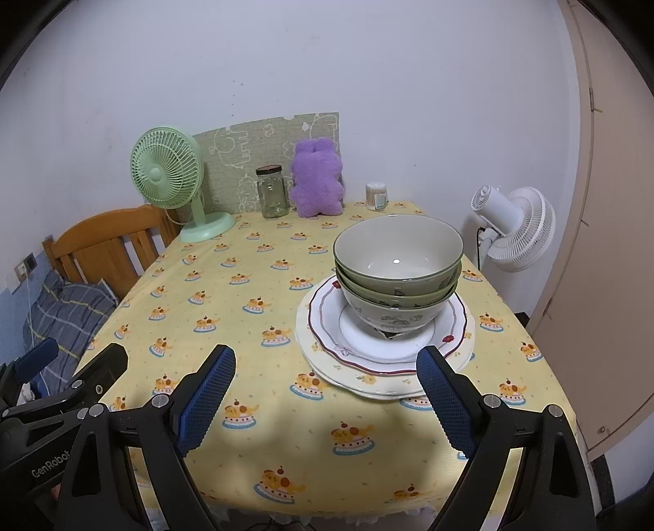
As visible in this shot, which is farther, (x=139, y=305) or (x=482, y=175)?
(x=482, y=175)

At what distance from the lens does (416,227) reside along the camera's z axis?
0.264 metres

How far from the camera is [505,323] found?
287mm

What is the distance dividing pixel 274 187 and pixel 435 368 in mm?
615

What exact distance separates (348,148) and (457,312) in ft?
1.879

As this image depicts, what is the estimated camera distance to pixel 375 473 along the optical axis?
0.164m

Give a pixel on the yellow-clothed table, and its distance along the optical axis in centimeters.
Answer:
(229, 311), 36.1 centimeters

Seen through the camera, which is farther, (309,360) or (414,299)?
(309,360)

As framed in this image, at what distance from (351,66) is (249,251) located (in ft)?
1.882

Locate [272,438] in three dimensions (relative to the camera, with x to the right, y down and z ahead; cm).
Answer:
(-4.9, 14.9, 19.9)

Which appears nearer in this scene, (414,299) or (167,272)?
(414,299)

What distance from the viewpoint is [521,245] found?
53.3 cm

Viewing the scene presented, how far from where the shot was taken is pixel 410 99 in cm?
55.5

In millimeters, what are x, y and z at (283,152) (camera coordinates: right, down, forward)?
(-117, -364, 645)

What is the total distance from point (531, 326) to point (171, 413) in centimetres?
152.0

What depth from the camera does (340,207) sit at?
24.95 inches

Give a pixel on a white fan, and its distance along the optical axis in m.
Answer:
[511, 229], 0.574 m

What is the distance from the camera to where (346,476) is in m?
0.165

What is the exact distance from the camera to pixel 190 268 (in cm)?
47.6
